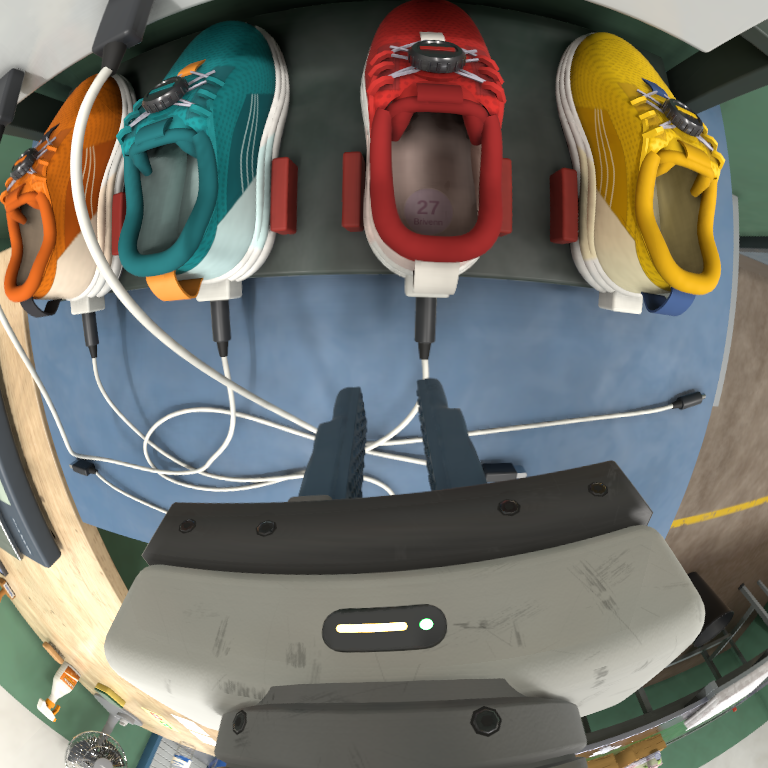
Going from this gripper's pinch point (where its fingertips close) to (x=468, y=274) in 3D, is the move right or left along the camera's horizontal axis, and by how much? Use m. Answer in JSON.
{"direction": "right", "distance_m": 0.048}

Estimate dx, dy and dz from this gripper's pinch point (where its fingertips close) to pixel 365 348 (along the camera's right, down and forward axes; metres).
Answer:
(-0.016, -0.033, 0.089)

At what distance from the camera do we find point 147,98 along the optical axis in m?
0.105

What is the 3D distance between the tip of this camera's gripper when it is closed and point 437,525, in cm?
10.0

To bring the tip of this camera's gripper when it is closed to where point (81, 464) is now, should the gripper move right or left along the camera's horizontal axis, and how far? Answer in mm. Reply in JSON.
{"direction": "left", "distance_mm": 335}

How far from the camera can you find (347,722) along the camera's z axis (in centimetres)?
2.8

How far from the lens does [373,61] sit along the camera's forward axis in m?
0.112

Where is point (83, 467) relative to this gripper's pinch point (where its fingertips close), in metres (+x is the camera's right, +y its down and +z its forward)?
(-0.328, 0.082, 0.126)

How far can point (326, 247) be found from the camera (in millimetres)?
207

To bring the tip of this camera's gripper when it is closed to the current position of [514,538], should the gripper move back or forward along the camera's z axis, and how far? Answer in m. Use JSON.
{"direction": "back", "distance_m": 0.104}

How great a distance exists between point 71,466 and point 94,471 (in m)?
0.039

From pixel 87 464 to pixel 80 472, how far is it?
13 mm

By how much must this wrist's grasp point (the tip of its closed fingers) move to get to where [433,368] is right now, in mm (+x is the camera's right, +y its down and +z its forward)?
(32, -19, 91)

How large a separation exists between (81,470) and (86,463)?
0.012 metres

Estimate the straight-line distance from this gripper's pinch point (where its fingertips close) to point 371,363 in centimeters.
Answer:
9.6

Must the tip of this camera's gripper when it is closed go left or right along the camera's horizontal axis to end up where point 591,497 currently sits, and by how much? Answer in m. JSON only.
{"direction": "right", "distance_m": 0.040}

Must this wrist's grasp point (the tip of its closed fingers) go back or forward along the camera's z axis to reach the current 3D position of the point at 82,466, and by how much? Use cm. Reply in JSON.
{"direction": "forward", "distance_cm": 12.7}

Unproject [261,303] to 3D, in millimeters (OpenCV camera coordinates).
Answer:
(-88, -58, 247)

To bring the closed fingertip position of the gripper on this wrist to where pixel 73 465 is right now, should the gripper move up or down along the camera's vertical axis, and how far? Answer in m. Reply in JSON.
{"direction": "down", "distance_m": 0.081}

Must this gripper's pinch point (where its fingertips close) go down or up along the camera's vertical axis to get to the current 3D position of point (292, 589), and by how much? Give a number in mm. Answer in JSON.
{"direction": "down", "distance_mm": 27}
